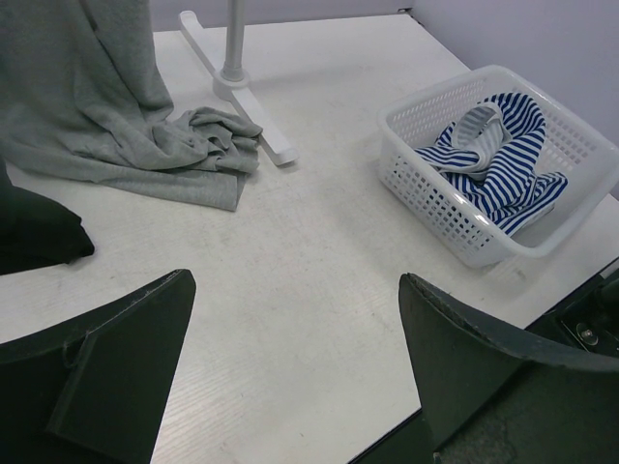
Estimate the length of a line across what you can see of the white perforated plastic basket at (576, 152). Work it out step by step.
Real size ~ 27.1 cm
Opposite edges: (424, 90), (569, 234)
Size in pixels = sqrt((569 - 424)**2 + (234 - 90)**2) = 204 px
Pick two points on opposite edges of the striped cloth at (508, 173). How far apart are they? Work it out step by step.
Real size ~ 17.8 cm
Opposite edges: (466, 114), (540, 217)
Size in pixels = sqrt((540 - 466)**2 + (217 - 114)**2) = 127 px
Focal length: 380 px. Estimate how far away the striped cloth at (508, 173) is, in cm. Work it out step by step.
Depth = focal length * real size / size in pixels = 380 * 17.8 / 127 = 53.3 cm
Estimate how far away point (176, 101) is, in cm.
56.3
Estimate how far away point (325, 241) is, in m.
0.48
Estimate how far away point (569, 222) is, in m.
0.45
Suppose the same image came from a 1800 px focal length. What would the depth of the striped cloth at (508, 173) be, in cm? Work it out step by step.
Depth = focal length * real size / size in pixels = 1800 * 17.8 / 127 = 252.3 cm
